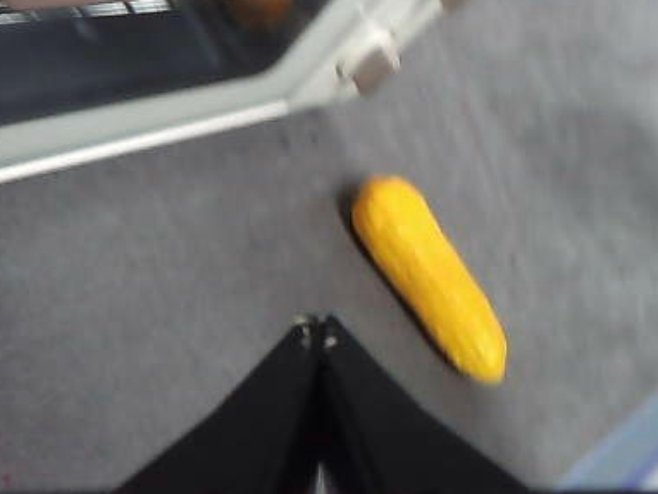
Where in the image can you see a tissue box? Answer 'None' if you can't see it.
None

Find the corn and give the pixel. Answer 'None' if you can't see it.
x=431, y=279

